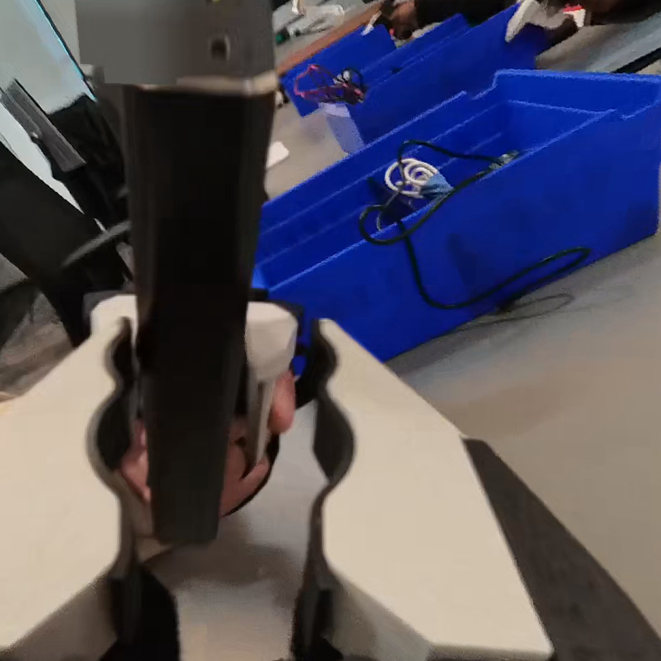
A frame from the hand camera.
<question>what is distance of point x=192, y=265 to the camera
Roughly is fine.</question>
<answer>10 cm</answer>
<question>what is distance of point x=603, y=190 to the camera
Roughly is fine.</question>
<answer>41 cm</answer>
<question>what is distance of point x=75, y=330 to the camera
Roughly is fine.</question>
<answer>128 cm</answer>
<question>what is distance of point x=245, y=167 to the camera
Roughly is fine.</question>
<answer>9 cm</answer>
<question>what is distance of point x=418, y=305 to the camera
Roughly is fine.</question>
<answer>42 cm</answer>
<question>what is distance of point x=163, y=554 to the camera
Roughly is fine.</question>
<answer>35 cm</answer>
